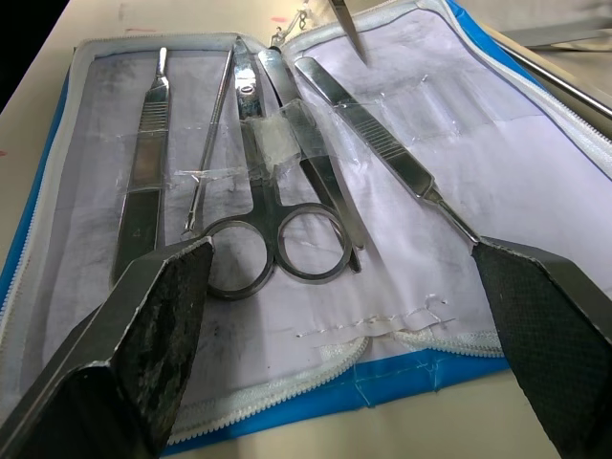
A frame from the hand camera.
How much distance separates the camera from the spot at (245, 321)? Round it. I'd estimate 9 cm.
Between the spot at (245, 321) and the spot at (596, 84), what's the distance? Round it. That's roughly 17 cm.
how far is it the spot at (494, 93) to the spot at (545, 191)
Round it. approx 5 cm
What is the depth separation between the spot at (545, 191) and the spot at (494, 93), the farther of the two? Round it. The spot at (494, 93) is farther by 3 cm.
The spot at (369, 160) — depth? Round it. Estimated at 12 cm.
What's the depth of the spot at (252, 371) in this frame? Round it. About 8 cm.
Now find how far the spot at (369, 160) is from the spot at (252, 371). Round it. 7 cm
